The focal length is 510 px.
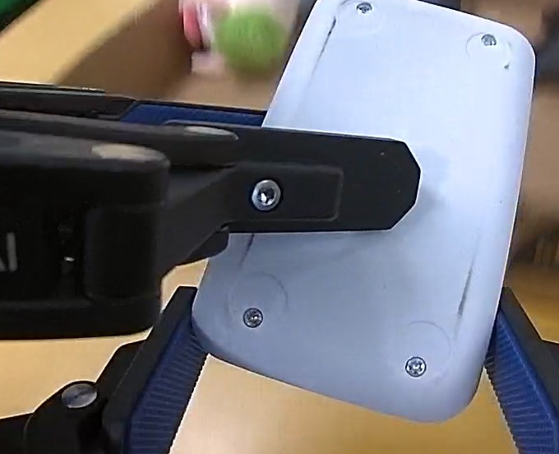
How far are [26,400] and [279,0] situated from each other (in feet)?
1.195

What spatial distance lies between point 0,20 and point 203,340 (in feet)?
4.304

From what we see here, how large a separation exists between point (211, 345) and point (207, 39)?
1.220ft

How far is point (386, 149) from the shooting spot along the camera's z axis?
3.56 inches

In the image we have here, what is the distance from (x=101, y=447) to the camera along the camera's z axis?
7.7 cm

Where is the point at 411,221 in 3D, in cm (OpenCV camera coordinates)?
(2.9, -0.1, 11.0)

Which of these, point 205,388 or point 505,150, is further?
point 205,388

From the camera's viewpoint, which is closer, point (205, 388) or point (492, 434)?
point (492, 434)

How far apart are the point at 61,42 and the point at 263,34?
354mm

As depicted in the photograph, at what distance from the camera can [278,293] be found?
11.0 cm

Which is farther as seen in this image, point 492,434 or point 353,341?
point 492,434

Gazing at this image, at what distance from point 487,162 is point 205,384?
217 millimetres

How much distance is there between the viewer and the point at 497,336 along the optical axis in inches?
4.04

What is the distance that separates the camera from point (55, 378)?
0.970 ft

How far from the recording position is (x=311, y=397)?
262 mm

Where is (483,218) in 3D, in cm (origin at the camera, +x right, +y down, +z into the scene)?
(4.6, -0.1, 10.8)

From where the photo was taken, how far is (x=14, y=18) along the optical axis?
1123mm

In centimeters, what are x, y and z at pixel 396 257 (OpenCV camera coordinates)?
(2.5, 0.7, 10.8)

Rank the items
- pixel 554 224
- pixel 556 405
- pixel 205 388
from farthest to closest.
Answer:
pixel 205 388
pixel 554 224
pixel 556 405

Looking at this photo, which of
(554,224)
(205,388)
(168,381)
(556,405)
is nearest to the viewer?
(556,405)

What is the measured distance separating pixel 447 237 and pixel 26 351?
0.306m

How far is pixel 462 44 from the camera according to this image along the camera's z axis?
0.393 feet

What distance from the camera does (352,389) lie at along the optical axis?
0.342 feet
